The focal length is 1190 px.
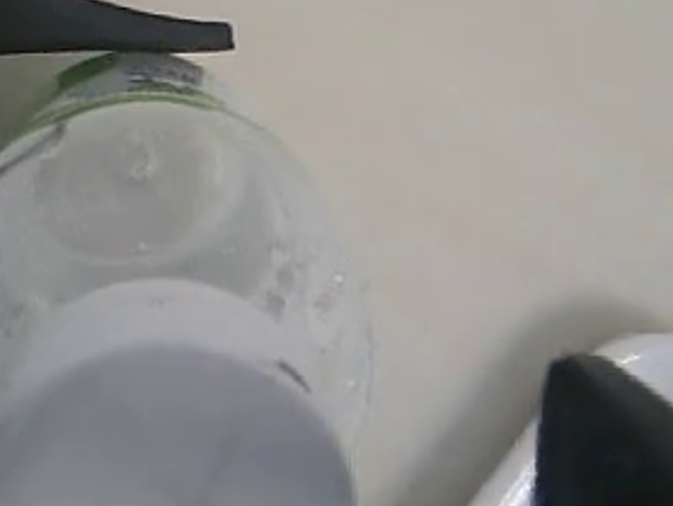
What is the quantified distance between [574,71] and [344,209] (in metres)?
0.08

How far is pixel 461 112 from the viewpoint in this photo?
34.8cm

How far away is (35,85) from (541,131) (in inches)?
5.79

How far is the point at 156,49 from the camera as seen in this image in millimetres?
290

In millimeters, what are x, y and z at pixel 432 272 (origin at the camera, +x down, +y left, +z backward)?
(5, -26, -341)

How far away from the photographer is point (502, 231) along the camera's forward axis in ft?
1.13

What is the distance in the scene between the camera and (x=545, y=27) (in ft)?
1.16

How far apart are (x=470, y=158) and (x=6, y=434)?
0.25 metres

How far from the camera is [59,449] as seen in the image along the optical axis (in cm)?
11.1

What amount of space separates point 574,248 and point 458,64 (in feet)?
0.20

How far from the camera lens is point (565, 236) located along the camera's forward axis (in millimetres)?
344

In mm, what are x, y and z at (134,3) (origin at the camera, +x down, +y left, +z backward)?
(-74, 60, -346)

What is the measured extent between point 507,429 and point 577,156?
0.08m

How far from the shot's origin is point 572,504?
0.12 metres

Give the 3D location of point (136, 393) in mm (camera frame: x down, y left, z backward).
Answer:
(13, 19, -112)

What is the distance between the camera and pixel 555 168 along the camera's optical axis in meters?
0.35

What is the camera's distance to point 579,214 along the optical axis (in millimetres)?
346
